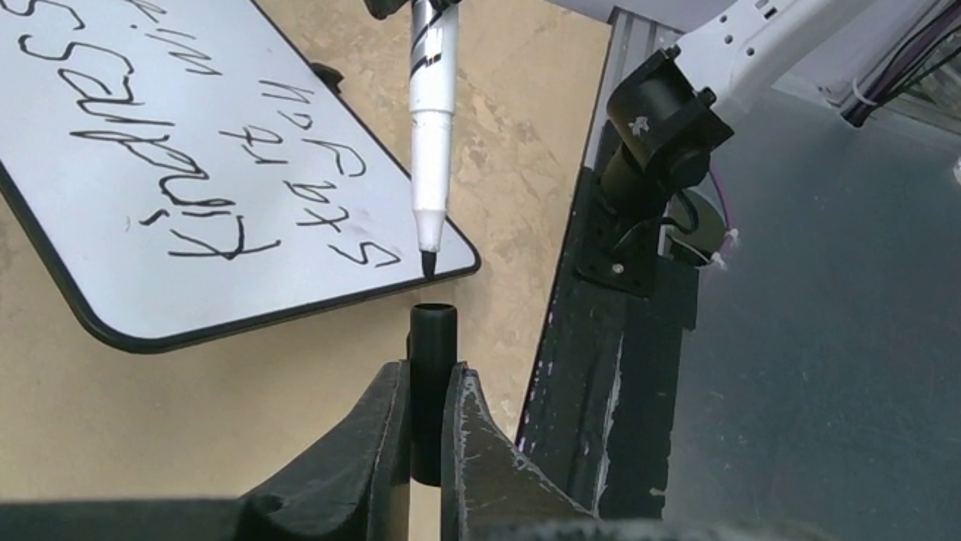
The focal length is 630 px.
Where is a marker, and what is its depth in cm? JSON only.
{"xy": [435, 27], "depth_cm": 13.0}
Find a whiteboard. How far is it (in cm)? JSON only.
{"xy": [202, 185], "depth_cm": 35.3}
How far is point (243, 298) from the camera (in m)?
0.310
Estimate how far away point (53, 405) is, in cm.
40.2
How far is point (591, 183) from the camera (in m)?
0.594
